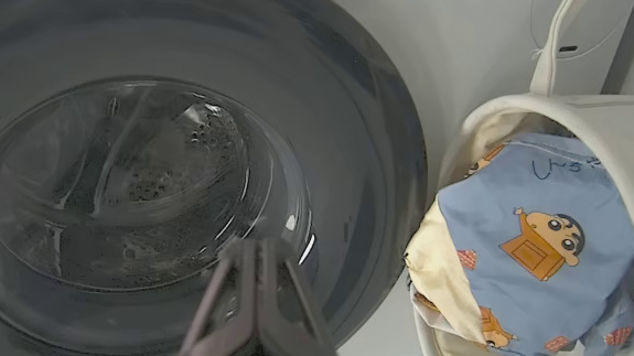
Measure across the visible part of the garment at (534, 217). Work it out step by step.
Actual size: about 15.7 cm
Edge pixels: (510, 140), (574, 343)
Size in pixels = sqrt((574 - 510)^2 + (343 - 140)^2) = 213 px
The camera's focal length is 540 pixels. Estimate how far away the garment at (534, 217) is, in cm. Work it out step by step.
Depth = focal length * actual size / size in pixels = 540 * 15.7 / 213 = 39.8 cm
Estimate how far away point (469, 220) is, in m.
0.421
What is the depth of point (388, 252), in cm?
49.1
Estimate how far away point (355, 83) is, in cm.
39.3
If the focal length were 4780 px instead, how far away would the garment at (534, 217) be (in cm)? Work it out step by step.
Depth = focal length * actual size / size in pixels = 4780 * 15.7 / 213 = 352.3 cm
